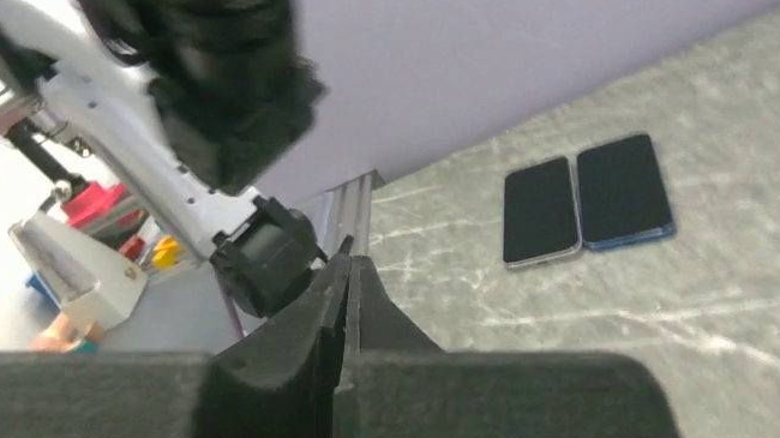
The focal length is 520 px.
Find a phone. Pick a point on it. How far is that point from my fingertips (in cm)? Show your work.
Where the fingertips would meet: at (351, 266), depth ≈ 14.9 cm
Phone: at (540, 209), depth ≈ 50.0 cm
Forward = object depth - fingertip depth = 50.0 - 14.9 = 35.1 cm
Right of the fingertips ≈ 16.8 cm
Down from the fingertips ≈ -1.0 cm
Total distance = √(forward² + right² + down²) = √(35.1² + 16.8² + (-1.0)²) = 38.9 cm
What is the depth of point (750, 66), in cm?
52.3
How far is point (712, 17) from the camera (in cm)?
62.9
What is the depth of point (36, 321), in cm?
253.5
